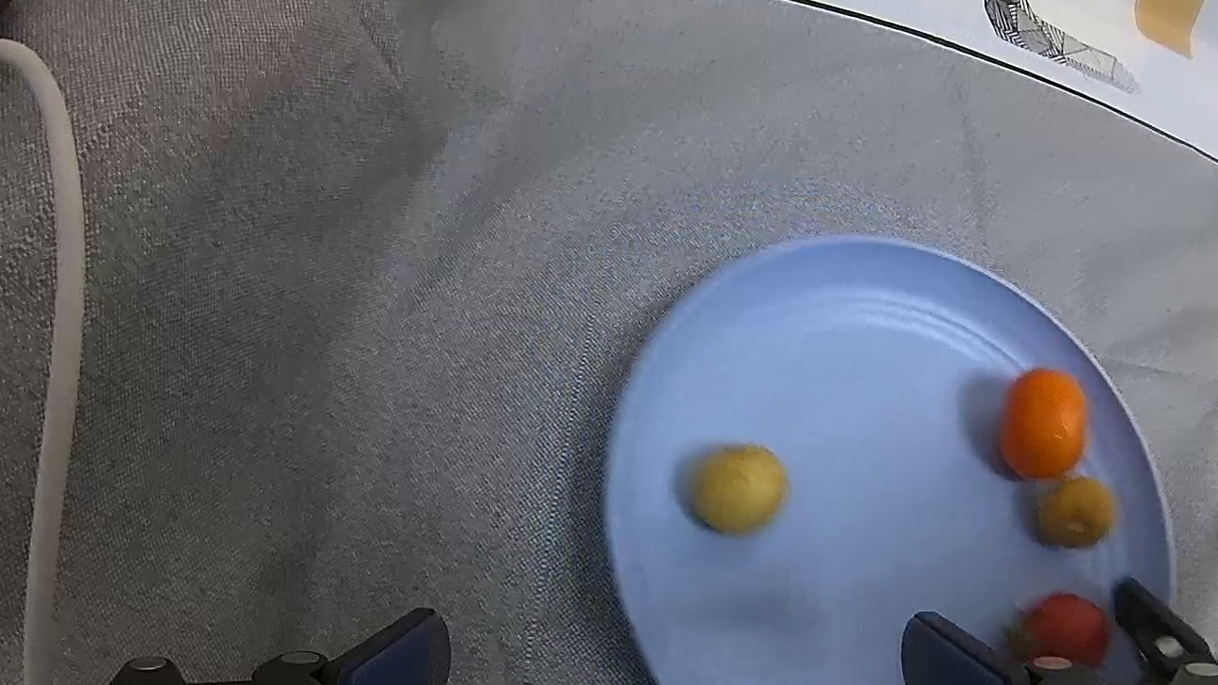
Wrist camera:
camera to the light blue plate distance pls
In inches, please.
~9 inches

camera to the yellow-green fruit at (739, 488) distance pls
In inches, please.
~8 inches

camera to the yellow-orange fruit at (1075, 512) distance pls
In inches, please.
~8 inches

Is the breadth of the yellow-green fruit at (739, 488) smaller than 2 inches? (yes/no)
yes

